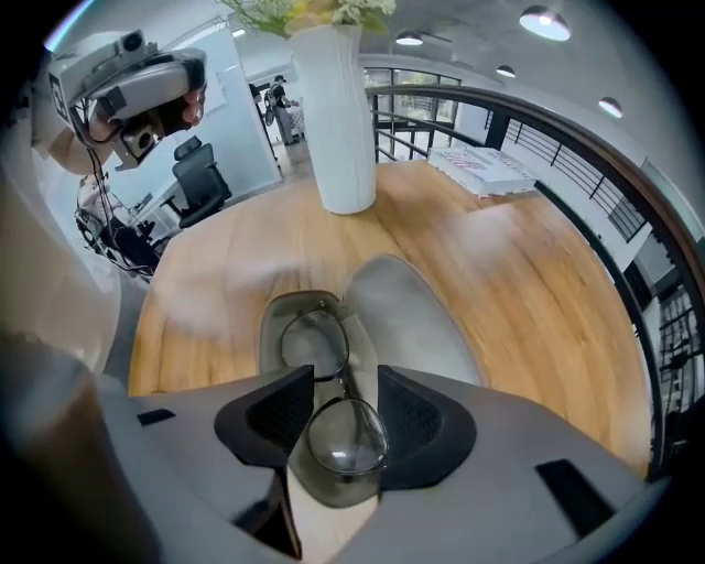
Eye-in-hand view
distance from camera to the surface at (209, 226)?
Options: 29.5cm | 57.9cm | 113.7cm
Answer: 29.5cm
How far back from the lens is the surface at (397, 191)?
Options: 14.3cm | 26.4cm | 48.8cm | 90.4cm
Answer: 26.4cm
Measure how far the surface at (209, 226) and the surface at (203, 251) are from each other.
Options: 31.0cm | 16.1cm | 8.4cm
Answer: 8.4cm
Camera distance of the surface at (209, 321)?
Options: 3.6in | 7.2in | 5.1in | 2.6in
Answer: 7.2in
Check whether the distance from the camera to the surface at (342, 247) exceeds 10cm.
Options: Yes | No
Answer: Yes
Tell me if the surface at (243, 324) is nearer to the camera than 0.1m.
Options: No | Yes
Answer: No
